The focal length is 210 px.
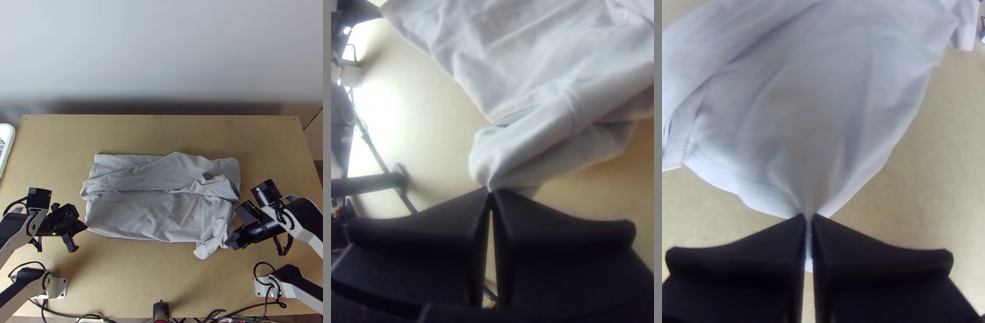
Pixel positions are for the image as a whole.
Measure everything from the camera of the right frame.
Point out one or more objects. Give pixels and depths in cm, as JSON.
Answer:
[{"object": "shirt", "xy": [804, 120], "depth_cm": 16.4}]

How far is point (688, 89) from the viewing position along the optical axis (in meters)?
0.15

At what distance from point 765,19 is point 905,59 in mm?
167

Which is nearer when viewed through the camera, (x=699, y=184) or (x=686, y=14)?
(x=699, y=184)

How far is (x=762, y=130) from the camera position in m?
0.16

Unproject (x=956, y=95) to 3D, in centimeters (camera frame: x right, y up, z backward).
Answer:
(17.4, 8.5, -21.9)

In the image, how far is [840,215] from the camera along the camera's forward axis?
147 mm

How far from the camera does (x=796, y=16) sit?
0.665ft

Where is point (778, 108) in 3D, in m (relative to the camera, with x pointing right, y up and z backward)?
(-0.037, 0.044, -0.165)

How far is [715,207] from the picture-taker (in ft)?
0.43

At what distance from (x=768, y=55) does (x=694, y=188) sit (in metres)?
0.14

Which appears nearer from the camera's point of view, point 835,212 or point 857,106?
point 835,212

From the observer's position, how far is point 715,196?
0.442 feet

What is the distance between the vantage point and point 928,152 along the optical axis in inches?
7.03

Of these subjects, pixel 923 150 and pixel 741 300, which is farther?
pixel 923 150

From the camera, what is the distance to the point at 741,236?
0.13 metres

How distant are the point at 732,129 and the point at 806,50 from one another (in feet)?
0.36

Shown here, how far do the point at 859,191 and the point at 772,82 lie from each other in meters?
0.12
